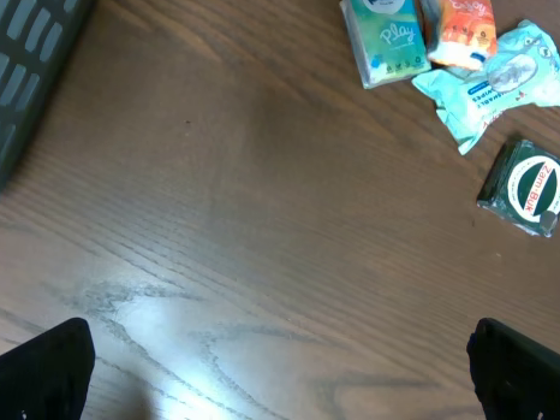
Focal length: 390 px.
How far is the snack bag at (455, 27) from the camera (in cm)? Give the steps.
Real span: about 4.7 cm
Opposite edges: (428, 31), (494, 23)
Span in pixels = sqrt((494 - 428)^2 + (31 - 23)^2) = 66 px
Depth = focal length * real span / span in pixels = 390 * 4.7 / 66 = 27.8 cm
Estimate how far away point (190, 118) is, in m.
0.312
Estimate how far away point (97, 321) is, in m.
0.308
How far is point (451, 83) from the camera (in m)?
0.307
